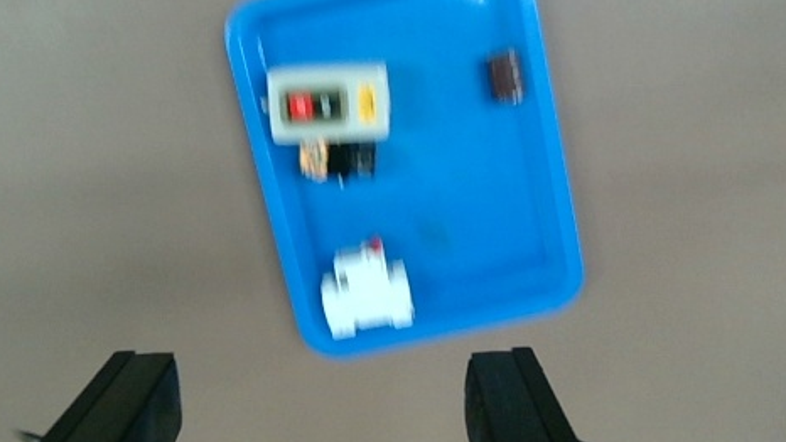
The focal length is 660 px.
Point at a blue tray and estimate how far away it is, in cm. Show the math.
Location: (466, 199)
Endpoints: (262, 186), (556, 117)
Span in the image = √((556 − 262)² + (186 − 117)²) = 302 px
Physical span ≈ 26.2 cm
Depth = focal length × physical span / span in the image = 660 × 26.2 / 302 = 57.3 cm
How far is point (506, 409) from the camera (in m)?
0.149
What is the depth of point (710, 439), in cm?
64.9
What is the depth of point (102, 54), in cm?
58.1
